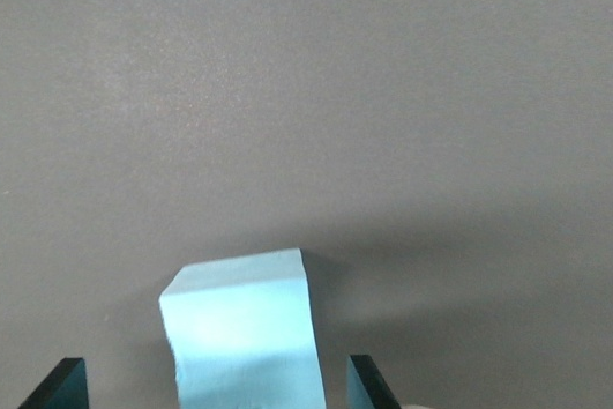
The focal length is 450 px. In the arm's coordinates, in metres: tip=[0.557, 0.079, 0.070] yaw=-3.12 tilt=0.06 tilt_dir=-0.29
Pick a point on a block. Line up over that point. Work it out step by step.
Block: at (244, 346)
Going straight down, the gripper lands at: (221, 376)
Error right in the image ~ 0.009 m
Error up in the image ~ 0.012 m
Image right, in the arm's axes = (cos(yaw), sin(yaw)) = (cos(-3.12), sin(-3.12)) = (-1.000, -0.022)
Image up, in the arm's axes = (-sin(yaw), cos(yaw)) = (0.022, -1.000)
Move = error right * image right + error up * image up = 0.009 * (-1.000, -0.022) + 0.012 * (0.022, -1.000) = (-0.009, -0.012) m
New position = tip + move = (0.557, 0.079) + (-0.009, -0.012) = (0.548, 0.067) m
Distance to move = sqrt((-0.009)**2 + (-0.012)**2) = 0.015 m
Lined up before moving (within 0.02 m)? 0.015 < 0.02, so yes
